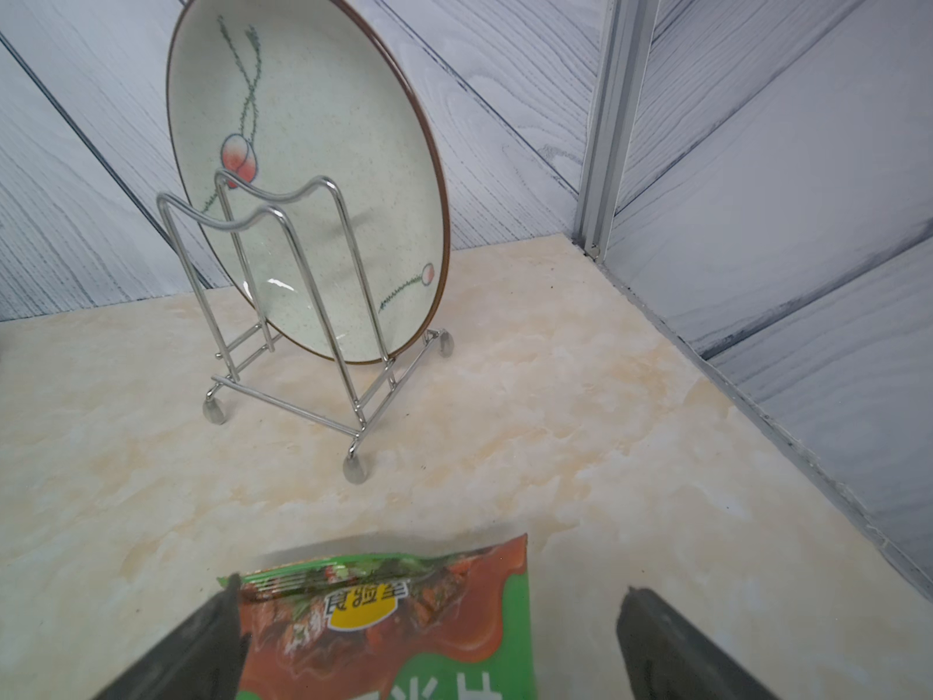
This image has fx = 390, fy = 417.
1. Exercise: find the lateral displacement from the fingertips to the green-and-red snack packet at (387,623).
left: 1.6 centimetres
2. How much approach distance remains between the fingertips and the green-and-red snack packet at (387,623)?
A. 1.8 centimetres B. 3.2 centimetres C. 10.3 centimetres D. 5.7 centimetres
A
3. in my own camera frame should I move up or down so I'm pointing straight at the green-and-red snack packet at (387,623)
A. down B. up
A
